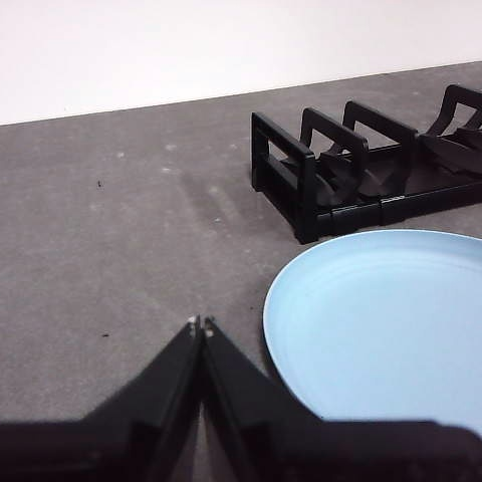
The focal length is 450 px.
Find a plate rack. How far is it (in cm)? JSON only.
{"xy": [384, 166], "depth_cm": 46.5}
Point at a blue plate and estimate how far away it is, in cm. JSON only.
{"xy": [399, 336], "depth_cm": 28.2}
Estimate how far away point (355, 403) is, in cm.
24.6
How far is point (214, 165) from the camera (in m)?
0.529
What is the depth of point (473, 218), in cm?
39.0
